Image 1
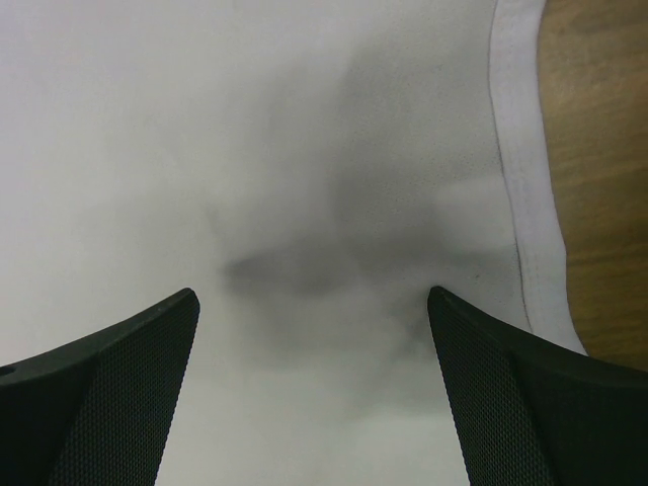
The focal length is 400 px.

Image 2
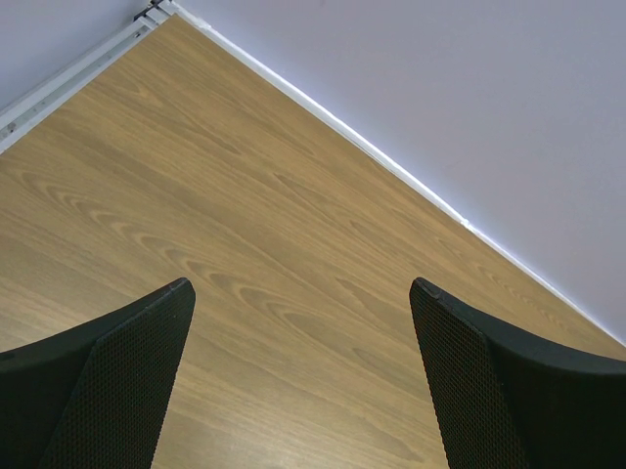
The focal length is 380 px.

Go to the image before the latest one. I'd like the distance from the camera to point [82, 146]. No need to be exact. Maybe 16 centimetres.
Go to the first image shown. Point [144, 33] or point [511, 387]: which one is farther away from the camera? Point [144, 33], it's more distant.
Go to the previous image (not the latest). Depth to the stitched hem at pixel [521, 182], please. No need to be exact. About 13 centimetres.
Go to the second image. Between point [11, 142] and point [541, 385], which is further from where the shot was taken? Point [11, 142] is more distant.
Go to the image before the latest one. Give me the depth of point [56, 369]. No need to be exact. Maybe 8 centimetres.
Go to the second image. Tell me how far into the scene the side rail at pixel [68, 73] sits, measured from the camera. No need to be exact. Roughly 43 centimetres from the viewpoint.
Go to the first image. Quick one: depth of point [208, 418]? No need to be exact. Its depth is about 19 centimetres.
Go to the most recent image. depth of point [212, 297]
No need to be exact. Maybe 39 centimetres.
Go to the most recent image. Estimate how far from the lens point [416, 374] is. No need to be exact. Approximately 49 centimetres.
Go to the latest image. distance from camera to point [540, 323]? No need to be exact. 67 centimetres, roughly.
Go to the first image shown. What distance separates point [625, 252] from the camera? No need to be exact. 13 centimetres.
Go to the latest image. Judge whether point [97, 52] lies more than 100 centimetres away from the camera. No
